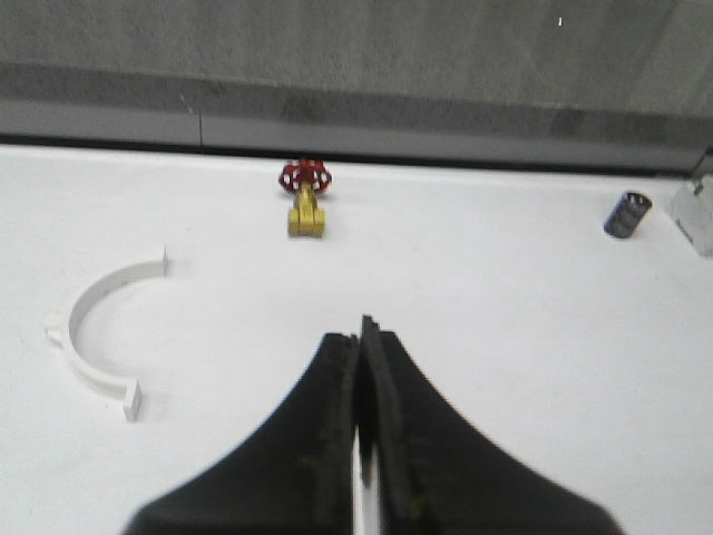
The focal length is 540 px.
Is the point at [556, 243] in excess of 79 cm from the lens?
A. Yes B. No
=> B
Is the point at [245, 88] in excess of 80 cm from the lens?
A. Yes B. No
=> B
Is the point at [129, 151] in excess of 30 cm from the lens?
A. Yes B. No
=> A
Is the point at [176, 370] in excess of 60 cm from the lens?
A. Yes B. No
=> B
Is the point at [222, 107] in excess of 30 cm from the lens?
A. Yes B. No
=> A
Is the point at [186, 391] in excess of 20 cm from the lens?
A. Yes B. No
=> A
